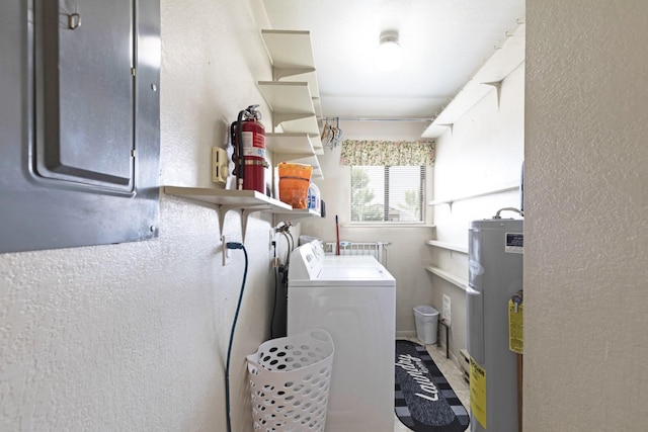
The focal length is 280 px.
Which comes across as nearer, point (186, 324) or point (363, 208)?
point (186, 324)

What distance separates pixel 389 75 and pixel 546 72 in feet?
6.84

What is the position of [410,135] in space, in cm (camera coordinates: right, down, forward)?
(107, -100, 350)

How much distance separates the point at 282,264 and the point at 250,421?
1175 millimetres

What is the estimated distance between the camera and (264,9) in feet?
5.79

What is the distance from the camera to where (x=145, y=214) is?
0.61 metres

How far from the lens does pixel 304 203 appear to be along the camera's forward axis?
5.62 feet

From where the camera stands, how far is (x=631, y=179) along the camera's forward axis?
0.44 metres

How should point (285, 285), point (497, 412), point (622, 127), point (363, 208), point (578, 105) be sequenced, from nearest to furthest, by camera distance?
1. point (622, 127)
2. point (578, 105)
3. point (497, 412)
4. point (285, 285)
5. point (363, 208)

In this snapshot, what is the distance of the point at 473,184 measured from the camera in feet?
8.30

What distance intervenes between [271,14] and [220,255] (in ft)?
5.32

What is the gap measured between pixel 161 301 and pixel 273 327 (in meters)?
1.43

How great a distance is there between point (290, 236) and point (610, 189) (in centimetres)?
236

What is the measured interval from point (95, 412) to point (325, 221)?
3.01 m

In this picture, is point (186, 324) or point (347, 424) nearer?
point (186, 324)

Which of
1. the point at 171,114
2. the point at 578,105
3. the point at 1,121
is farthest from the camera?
the point at 171,114

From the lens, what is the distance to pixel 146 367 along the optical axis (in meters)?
0.63

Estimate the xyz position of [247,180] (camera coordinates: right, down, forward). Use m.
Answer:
(-0.28, -0.13, 1.03)

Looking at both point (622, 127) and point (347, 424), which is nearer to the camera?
point (622, 127)

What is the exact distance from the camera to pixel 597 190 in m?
0.49

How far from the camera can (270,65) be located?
6.09ft

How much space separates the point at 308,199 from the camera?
78.0 inches

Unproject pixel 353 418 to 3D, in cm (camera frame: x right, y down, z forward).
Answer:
(17, 117, 163)
